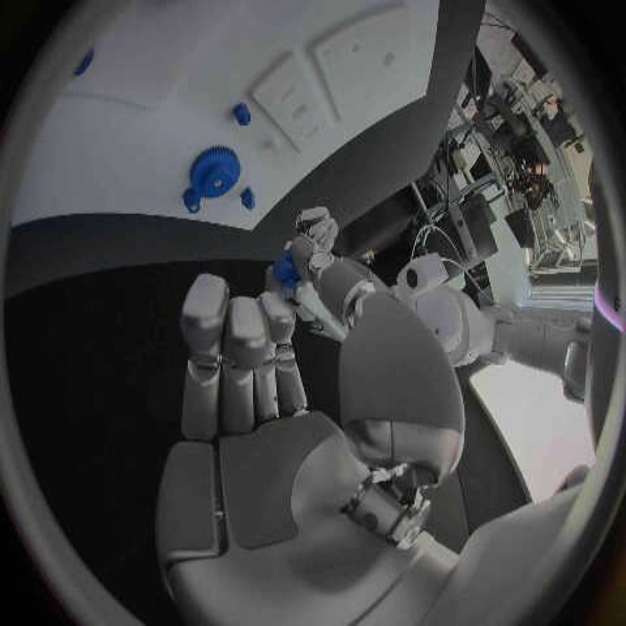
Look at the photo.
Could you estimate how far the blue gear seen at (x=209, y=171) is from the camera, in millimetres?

152 millimetres

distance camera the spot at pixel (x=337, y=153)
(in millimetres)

254 millimetres

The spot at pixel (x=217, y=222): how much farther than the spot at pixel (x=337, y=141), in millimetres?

36 millimetres

